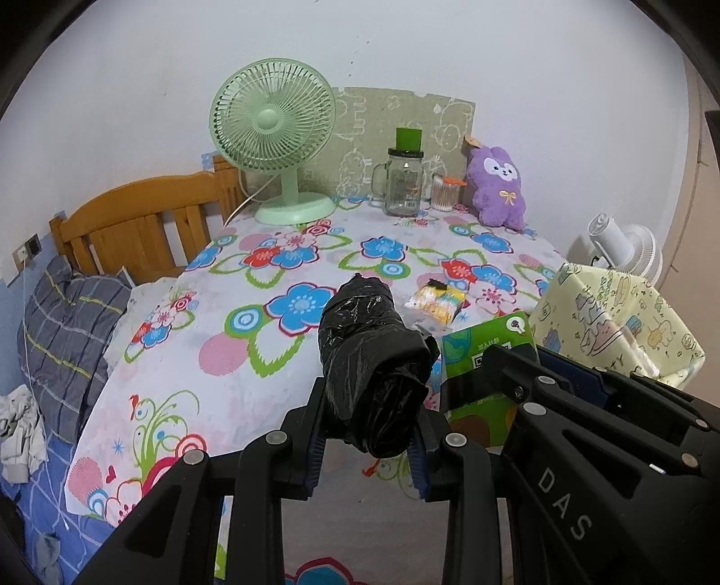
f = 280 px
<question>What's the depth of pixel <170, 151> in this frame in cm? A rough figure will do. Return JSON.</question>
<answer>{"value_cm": 50}</answer>
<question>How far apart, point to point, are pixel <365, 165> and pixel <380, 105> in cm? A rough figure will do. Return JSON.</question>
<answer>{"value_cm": 16}</answer>
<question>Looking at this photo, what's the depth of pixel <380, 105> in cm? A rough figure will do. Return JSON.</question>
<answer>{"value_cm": 50}</answer>
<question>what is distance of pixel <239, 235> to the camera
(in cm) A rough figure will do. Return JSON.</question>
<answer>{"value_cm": 47}</answer>
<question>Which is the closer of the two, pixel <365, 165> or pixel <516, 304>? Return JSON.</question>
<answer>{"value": "pixel <516, 304>"}</answer>
